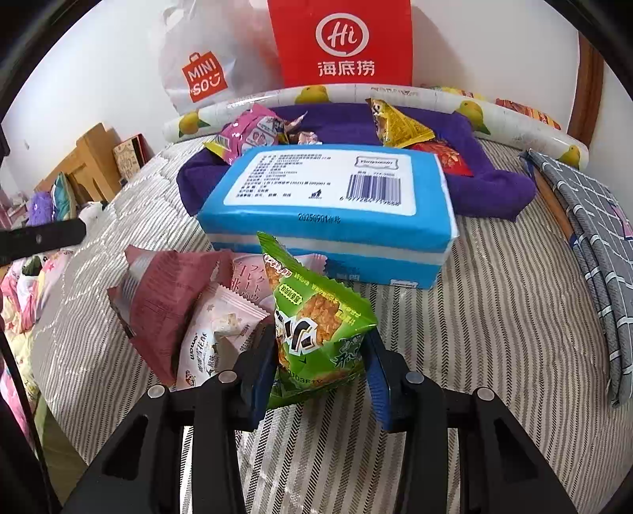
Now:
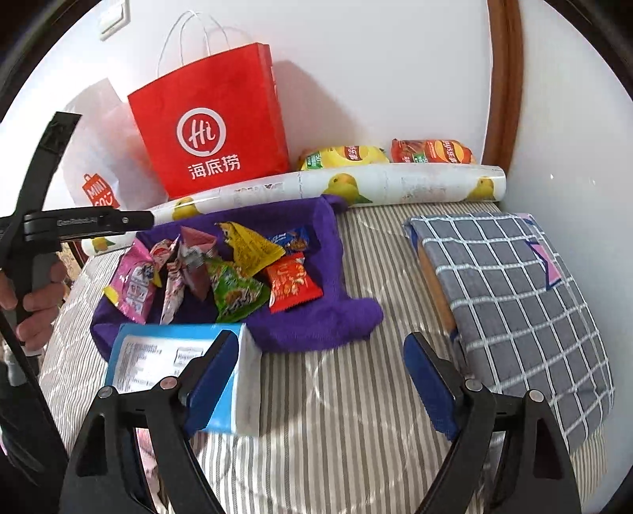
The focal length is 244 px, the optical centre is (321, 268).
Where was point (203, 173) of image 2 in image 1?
[332, 71]
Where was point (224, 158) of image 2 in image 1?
[360, 62]
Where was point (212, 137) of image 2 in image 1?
[353, 40]
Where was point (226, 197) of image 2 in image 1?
[362, 92]
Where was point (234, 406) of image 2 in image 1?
[451, 208]
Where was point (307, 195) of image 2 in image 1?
[440, 109]
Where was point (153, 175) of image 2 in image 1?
[270, 68]
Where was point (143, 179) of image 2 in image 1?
[260, 68]
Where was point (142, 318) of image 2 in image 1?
hidden
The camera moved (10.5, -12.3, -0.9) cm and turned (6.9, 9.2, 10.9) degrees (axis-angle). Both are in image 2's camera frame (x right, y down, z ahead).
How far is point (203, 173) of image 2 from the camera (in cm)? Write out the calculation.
In image 1: (332, 71)
Lens distortion: too large to triangulate
Depth ≈ 34.8 cm
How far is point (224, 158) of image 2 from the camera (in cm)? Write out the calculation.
In image 1: (360, 62)
Lens distortion: too large to triangulate
Depth ≈ 33.1 cm
